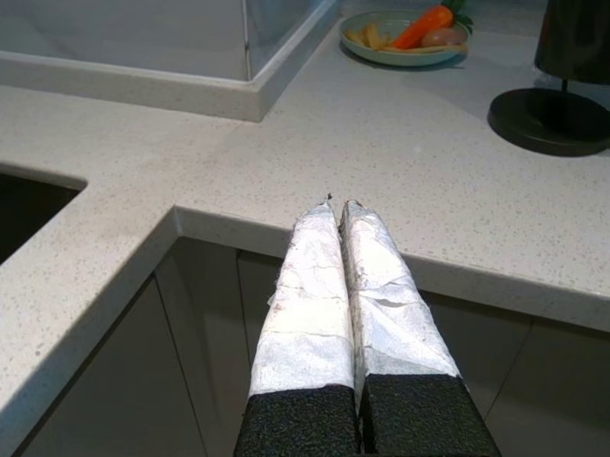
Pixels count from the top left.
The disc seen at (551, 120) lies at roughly 57.1 cm from the camera.
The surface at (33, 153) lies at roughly 54.6 cm from the camera.
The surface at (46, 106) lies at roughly 63.0 cm from the camera.
